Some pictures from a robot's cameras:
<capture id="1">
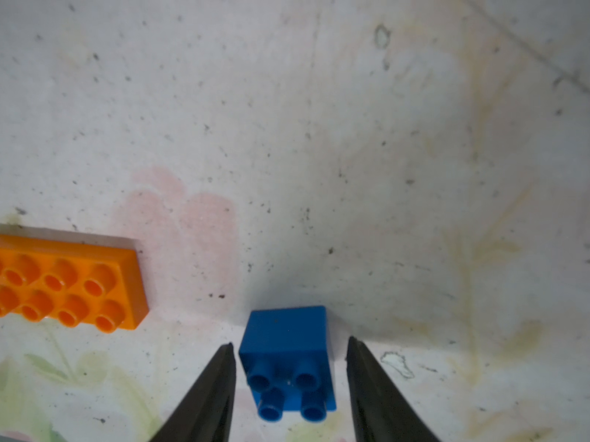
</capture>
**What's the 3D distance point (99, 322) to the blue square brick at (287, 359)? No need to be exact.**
Roughly 8 centimeters in a straight line.

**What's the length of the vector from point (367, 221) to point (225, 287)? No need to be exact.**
roughly 6 centimeters

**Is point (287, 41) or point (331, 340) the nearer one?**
Should be point (287, 41).

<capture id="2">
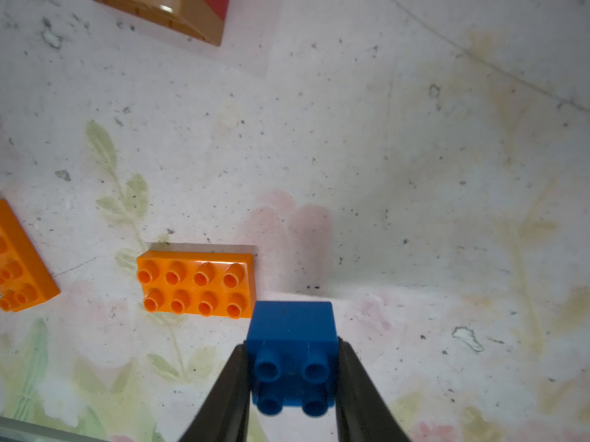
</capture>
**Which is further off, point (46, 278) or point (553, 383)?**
It would be point (46, 278).

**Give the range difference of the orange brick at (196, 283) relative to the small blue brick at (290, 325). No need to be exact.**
It's 4 centimeters deeper.

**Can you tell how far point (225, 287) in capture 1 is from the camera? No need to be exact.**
Roughly 10 centimeters.

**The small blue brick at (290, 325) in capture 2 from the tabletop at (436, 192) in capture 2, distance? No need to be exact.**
They're about 8 centimeters apart.

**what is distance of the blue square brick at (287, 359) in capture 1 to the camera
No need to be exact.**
About 9 centimeters from the camera.

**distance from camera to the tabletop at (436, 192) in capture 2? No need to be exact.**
About 11 centimeters from the camera.

